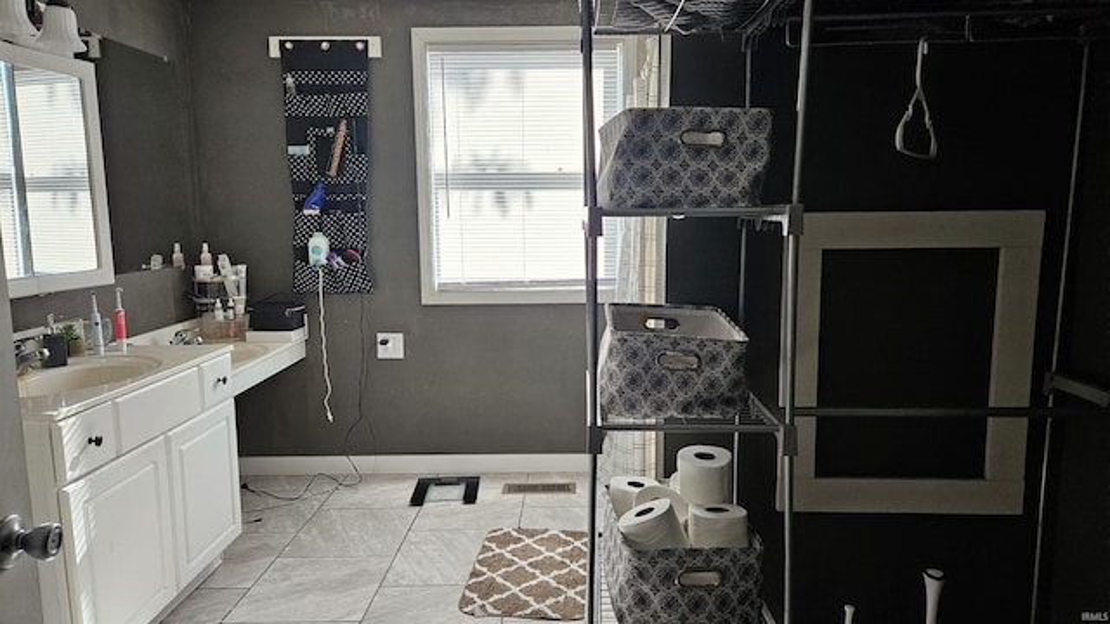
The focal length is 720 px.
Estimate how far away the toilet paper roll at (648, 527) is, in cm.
149.6
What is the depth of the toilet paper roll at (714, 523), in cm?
150.2
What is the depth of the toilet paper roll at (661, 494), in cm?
167.2
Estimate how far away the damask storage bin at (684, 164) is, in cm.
144.3
